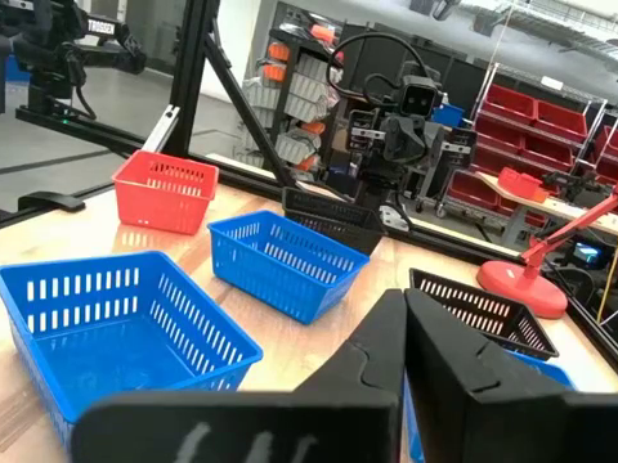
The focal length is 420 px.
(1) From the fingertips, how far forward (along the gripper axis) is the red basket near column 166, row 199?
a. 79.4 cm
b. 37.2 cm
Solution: b
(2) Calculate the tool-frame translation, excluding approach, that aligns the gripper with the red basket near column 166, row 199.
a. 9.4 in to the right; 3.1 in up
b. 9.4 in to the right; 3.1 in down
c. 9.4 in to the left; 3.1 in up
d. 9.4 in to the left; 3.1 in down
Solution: d
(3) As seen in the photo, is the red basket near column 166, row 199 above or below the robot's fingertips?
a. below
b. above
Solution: b
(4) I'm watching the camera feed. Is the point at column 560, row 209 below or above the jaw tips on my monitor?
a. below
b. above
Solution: b
